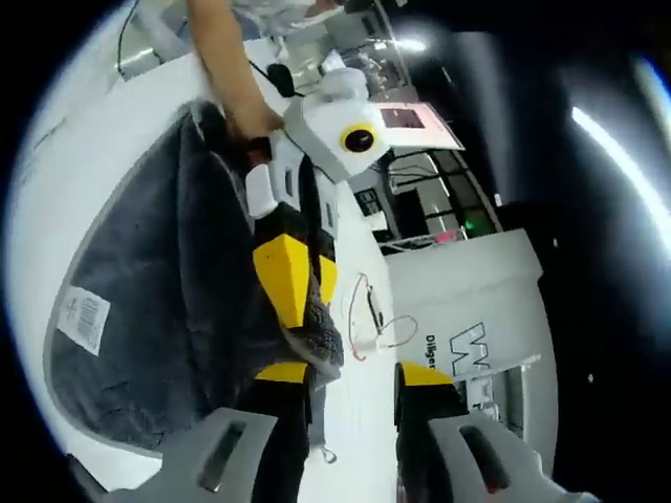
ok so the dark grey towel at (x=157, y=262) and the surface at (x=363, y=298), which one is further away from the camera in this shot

surface at (x=363, y=298)

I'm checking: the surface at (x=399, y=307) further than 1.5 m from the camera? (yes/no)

yes

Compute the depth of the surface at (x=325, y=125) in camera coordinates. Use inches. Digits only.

5

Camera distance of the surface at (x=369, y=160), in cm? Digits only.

17

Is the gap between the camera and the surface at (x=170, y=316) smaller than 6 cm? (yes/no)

no

